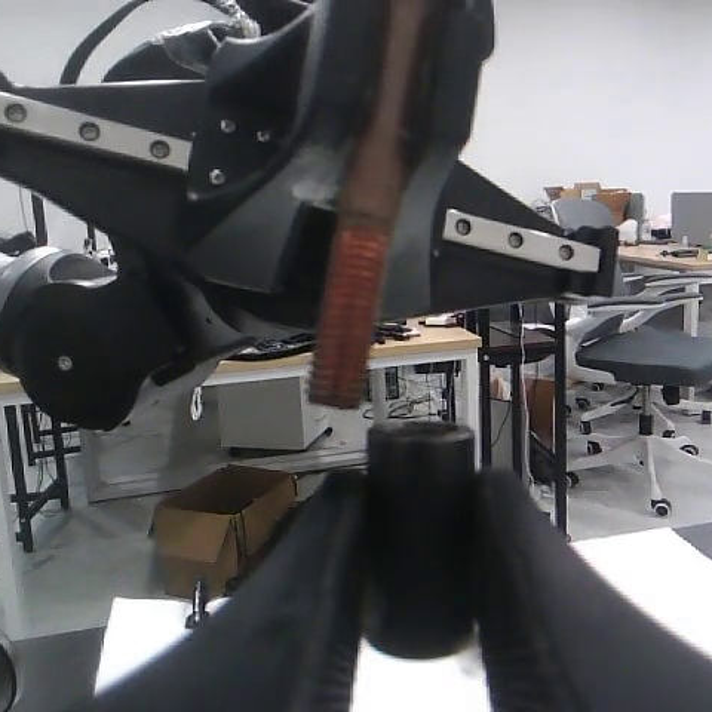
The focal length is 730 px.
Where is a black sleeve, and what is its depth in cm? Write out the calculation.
Position in the image: (419, 519)
Edges: (420, 422), (420, 657)
Apparent size = 657 - 422 = 235 px
Actual size ~ 3.4 cm
Distance = focal length * actual size / apparent size = 730 * 3.4 / 235 = 10.6 cm
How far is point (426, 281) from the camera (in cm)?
16.3
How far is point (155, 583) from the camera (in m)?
2.117
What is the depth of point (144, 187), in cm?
17.4
